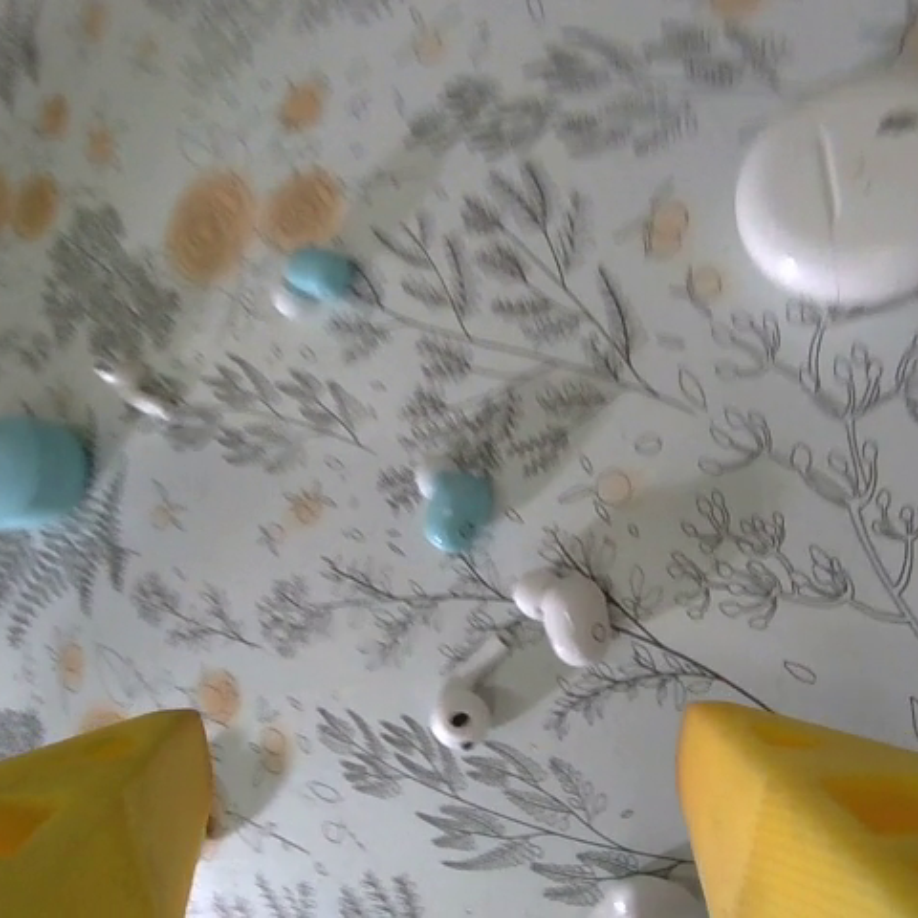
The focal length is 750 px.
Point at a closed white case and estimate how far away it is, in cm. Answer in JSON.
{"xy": [869, 188], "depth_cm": 15.0}
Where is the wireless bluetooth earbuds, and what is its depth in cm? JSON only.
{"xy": [565, 616], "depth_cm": 17.6}
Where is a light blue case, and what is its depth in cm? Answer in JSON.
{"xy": [16, 473], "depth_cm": 26.3}
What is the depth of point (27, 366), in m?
0.31
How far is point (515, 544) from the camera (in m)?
0.20
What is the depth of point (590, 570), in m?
0.19
